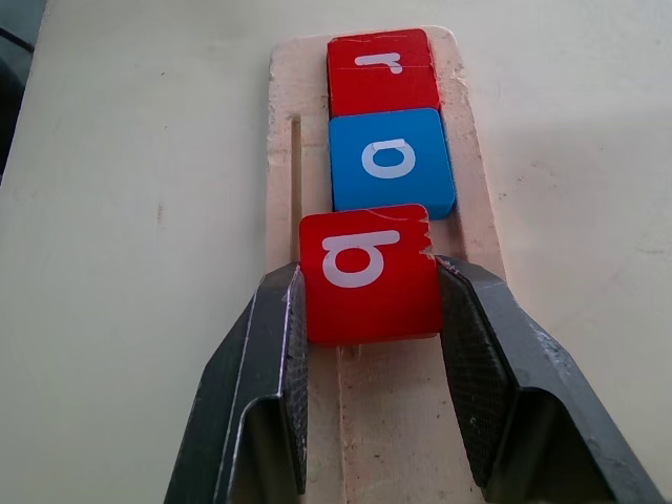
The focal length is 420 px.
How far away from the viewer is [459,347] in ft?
0.253

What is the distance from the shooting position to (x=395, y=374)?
3.84 inches

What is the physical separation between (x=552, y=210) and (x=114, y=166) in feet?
0.431

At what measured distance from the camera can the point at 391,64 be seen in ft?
0.398

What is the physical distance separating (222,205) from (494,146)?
81 millimetres

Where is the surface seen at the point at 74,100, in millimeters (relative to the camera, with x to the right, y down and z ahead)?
(-91, -54, 146)

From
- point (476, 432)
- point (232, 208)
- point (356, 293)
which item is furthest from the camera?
point (232, 208)

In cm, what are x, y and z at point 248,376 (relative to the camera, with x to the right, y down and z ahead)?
(-1.2, 1.9, 6.2)

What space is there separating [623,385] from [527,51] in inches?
4.07

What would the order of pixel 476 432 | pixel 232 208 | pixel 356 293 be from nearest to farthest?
pixel 476 432, pixel 356 293, pixel 232 208

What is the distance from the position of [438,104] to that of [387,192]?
31 mm

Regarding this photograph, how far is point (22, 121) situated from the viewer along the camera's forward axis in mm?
144

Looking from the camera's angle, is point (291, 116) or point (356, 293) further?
point (291, 116)

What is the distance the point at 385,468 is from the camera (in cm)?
9.0

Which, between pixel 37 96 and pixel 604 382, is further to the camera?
pixel 37 96

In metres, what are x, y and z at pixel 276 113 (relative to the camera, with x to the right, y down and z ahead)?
(-0.017, -0.043, 0.128)

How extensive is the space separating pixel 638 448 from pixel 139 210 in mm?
140

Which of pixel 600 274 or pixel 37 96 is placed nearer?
pixel 600 274

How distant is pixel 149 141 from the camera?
0.134 m

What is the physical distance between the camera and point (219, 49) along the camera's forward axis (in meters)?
0.147

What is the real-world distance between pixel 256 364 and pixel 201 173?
0.081 m

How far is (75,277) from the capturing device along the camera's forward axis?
11.8cm

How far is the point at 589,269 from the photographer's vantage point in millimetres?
103
